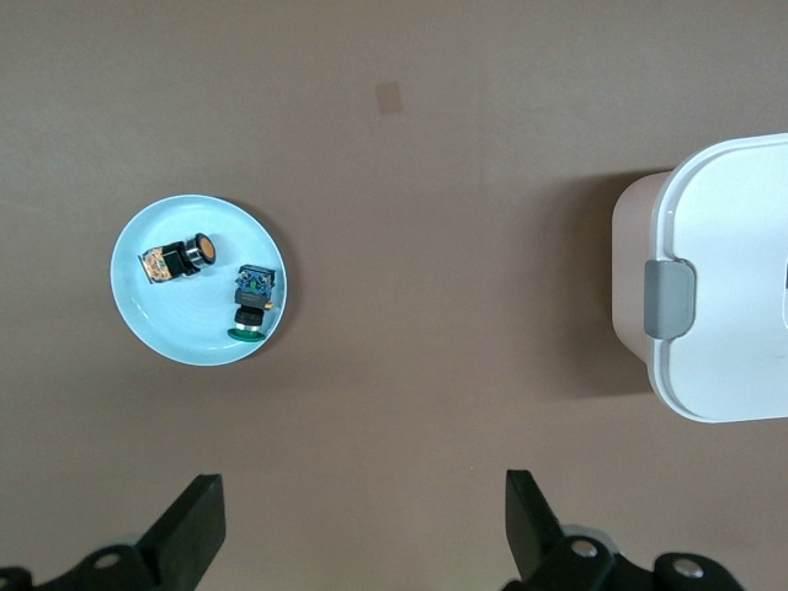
Which way should you move, and how far in each direction, so you point directly at the light blue plate near (181, 317)? (in cm)
Left: 23.1 cm / up: 1.2 cm.
How far does the TCP still need to travel forward to reach the level of the light blue plate near (181, 317)? (in cm)
36.7 cm.
